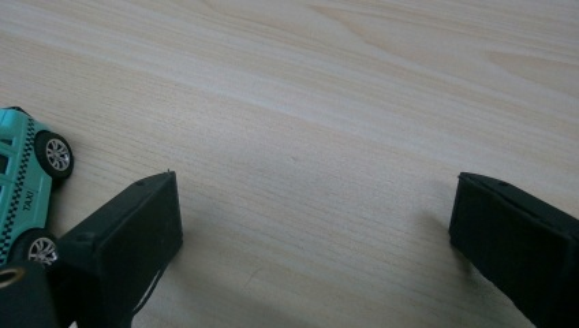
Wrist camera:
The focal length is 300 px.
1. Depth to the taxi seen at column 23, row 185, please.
Approx. 8.8 cm.
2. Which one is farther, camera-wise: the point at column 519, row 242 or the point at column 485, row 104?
The point at column 485, row 104.
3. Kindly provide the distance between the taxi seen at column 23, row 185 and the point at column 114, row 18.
Approx. 10.3 cm.
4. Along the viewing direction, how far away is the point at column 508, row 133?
Approx. 11.8 cm.
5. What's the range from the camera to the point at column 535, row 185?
Approx. 10.8 cm.
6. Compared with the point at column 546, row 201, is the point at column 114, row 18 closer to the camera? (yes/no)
No.
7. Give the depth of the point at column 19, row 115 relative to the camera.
Approx. 9.4 cm.
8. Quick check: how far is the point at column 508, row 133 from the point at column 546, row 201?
Approx. 2.9 cm.
